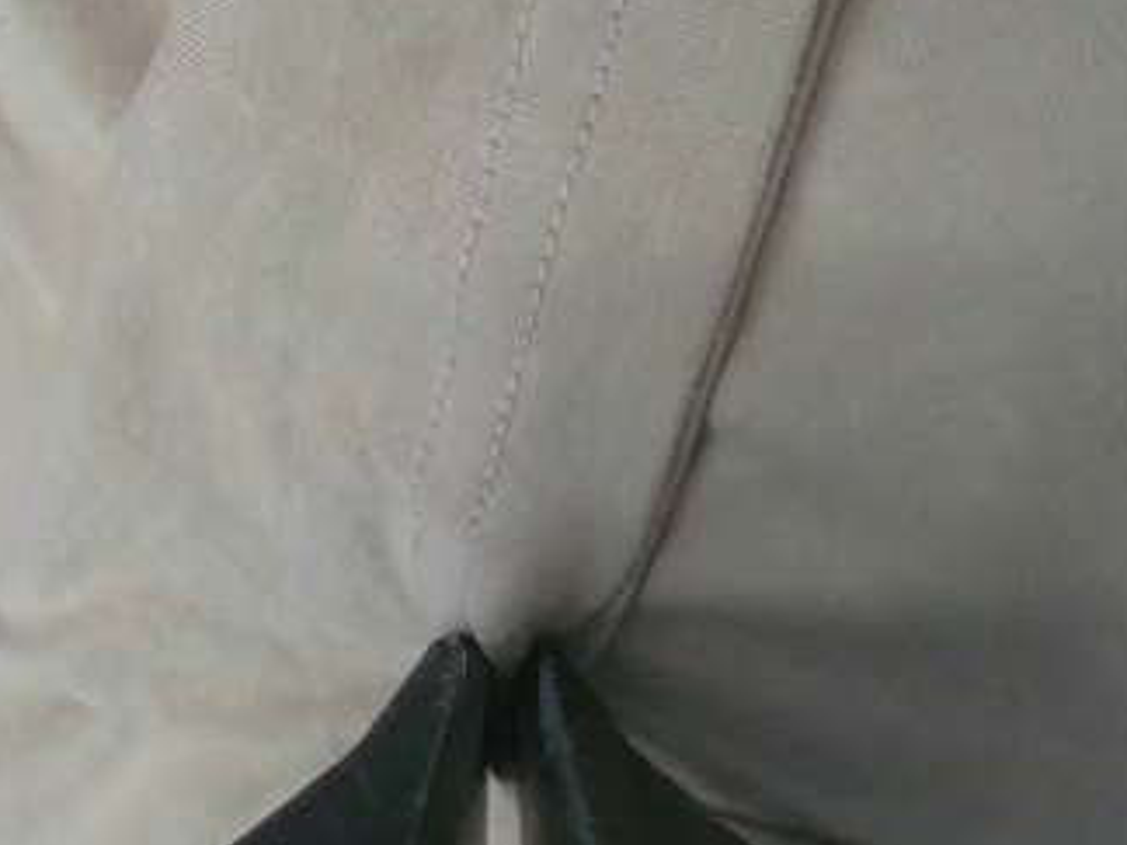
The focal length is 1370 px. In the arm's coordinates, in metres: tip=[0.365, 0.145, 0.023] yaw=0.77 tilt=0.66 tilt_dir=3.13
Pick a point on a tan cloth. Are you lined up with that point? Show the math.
Tan cloth: pixel (857, 189)
Spot straight below the gripper: (531, 638)
Gap right in the image ~ 0.030 m
Gap up in the image ~ 0.053 m
Image right, in the arm's axes = (cos(yaw), sin(yaw)) = (cos(0.77), sin(0.77)) = (0.718, 0.696)
Image up, in the arm's axes = (-sin(yaw), cos(yaw)) = (-0.696, 0.718)
Move = gap right * image right + gap up * image up = 0.030 * (0.718, 0.696) + 0.053 * (-0.696, 0.718) = (-0.015, 0.059) m
Target = tip + move = (0.365, 0.145) + (-0.015, 0.059) = (0.350, 0.204) m
Distance to move = sqrt((-0.015)**2 + 0.059**2) = 0.061 m
Lined up (within 0.02 m)? 0.061 >= 0.02, so no
